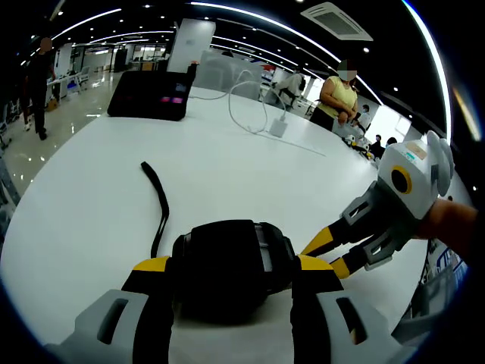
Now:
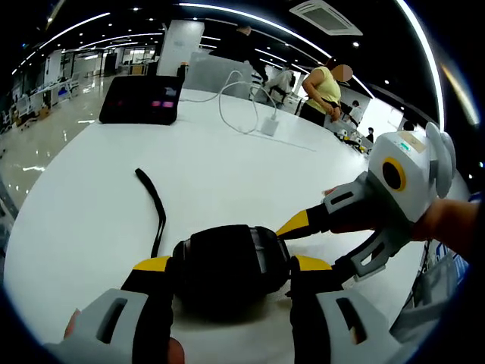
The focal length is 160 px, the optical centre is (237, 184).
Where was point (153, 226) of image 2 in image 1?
[155, 220]
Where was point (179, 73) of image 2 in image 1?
[189, 71]
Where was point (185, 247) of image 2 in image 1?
[185, 242]
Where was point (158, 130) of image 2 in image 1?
[166, 125]
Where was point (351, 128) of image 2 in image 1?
[358, 134]
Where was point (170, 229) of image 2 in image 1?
[173, 225]
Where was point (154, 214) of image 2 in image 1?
[158, 209]
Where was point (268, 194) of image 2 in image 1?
[275, 195]
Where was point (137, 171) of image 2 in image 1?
[143, 164]
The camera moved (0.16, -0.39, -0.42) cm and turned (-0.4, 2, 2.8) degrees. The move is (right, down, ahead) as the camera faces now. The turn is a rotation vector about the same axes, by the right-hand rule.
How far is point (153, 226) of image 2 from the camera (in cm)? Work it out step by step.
Same point in image 1: (155, 220)
Lens distortion: too large to triangulate
Depth by eye: about 16.6 cm
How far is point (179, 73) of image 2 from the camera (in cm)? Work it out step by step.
Same point in image 1: (189, 71)
Lens distortion: too large to triangulate
Depth by eye: about 302.9 cm
